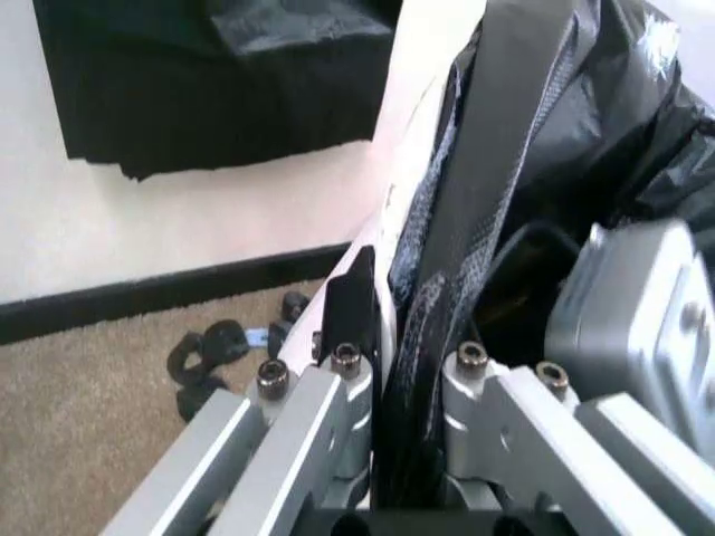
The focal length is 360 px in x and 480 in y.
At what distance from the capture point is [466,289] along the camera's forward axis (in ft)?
0.300

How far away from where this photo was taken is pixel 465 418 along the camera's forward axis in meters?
0.087

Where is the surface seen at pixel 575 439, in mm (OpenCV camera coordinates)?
(38, 22, 62)

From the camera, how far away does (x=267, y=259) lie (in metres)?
0.580

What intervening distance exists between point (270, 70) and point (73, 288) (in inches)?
13.68

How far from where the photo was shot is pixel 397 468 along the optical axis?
0.099 meters

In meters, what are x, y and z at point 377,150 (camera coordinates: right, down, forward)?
(0.030, -0.138, 0.549)

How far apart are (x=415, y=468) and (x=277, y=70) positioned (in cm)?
33.8

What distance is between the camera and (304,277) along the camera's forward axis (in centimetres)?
62.9

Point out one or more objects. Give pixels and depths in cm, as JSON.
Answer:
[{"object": "garbage bag", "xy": [469, 222], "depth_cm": 9.4}]

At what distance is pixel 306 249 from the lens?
0.609m

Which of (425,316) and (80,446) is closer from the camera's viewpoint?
(425,316)

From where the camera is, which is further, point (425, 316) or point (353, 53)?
point (353, 53)

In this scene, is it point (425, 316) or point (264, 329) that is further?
point (264, 329)

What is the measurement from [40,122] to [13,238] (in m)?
0.120

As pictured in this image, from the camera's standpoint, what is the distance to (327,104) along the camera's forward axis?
16.41 inches

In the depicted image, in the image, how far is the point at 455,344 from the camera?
0.092 metres

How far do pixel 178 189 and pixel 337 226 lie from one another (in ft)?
0.813
